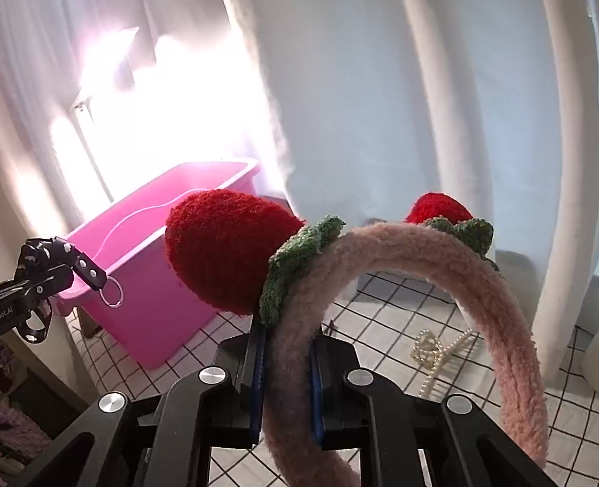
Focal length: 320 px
Is distance camera to the spot at (x=135, y=153) smaller than 460 mm? (yes/no) No
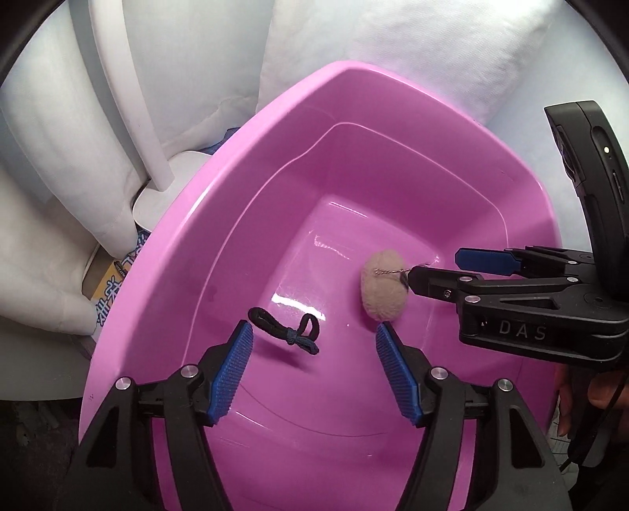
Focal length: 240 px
Is distance camera to the spot at (x=373, y=209) smaller than 200 mm? (yes/no) No
